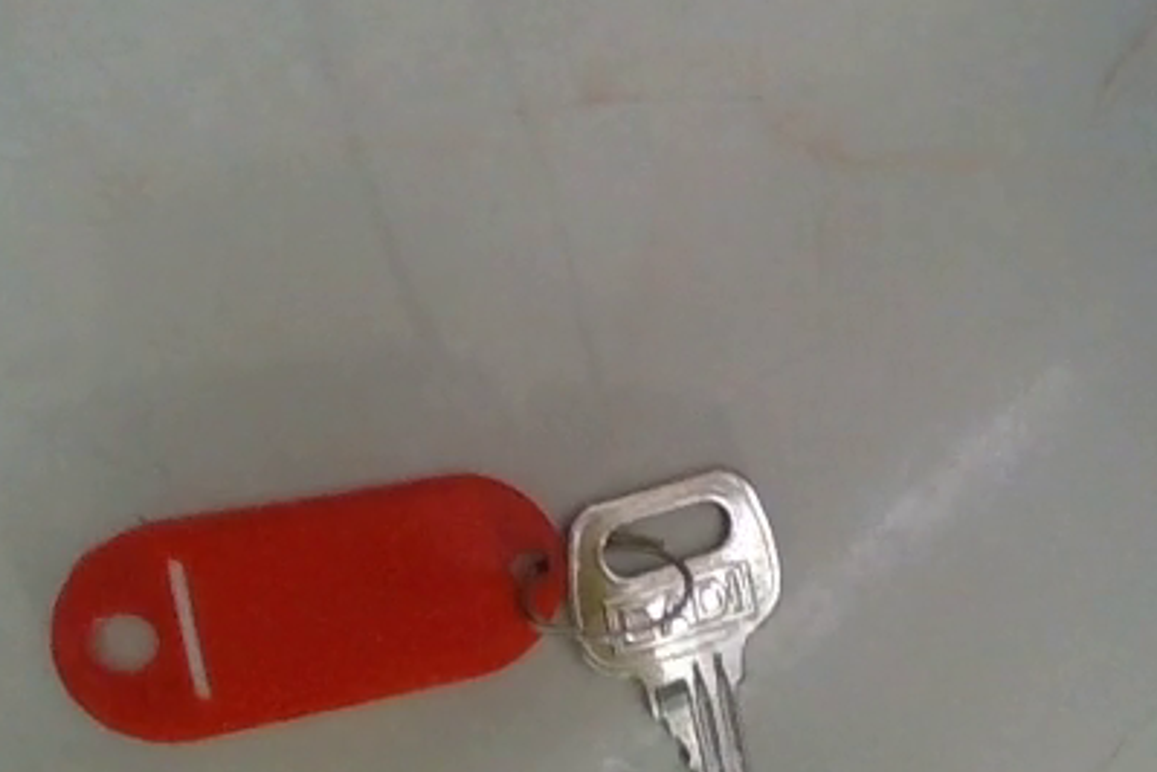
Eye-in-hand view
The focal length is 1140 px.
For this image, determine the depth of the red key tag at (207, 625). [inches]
4.4
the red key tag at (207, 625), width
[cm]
2.1
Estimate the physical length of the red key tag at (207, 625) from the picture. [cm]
4.9
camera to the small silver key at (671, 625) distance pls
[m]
0.128
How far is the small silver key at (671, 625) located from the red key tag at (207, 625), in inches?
1.9
